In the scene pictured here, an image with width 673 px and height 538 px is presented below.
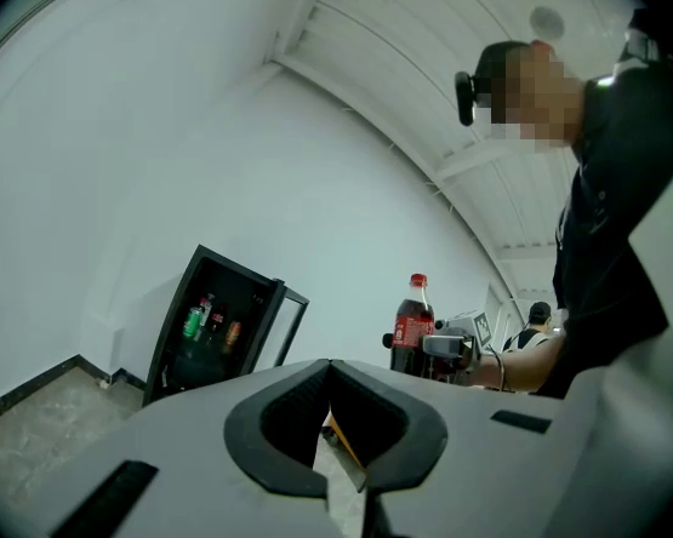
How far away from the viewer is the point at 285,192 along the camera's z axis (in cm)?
115.4

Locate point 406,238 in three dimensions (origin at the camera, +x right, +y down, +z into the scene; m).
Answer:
(0.655, -0.288, 1.650)

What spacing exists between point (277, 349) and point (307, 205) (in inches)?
38.53

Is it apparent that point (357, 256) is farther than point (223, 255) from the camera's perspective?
Yes

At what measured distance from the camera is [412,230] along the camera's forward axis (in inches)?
66.82

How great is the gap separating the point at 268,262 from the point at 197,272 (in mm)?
498

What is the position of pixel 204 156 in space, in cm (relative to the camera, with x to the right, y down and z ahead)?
(-82.5, -72.3, 89.3)

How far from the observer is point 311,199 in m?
1.237

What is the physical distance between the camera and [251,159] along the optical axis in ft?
3.431

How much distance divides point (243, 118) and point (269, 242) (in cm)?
96.5

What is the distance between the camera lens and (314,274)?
4.034 ft

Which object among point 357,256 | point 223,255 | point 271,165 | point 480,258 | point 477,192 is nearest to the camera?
point 223,255

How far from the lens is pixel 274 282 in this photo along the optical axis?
0.722 metres

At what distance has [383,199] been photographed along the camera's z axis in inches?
60.86

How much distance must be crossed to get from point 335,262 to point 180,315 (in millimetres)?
981

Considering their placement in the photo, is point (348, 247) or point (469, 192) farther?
point (469, 192)

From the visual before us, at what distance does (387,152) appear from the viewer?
161.8 cm

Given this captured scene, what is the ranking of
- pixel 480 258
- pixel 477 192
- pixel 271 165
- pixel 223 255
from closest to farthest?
pixel 223 255 < pixel 271 165 < pixel 477 192 < pixel 480 258

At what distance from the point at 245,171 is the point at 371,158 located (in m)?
1.097

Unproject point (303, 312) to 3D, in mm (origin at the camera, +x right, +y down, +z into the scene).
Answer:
(-189, 251, 1033)

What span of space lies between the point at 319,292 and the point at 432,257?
1293 millimetres

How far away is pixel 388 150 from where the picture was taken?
163.0 cm

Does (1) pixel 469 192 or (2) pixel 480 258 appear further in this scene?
(2) pixel 480 258
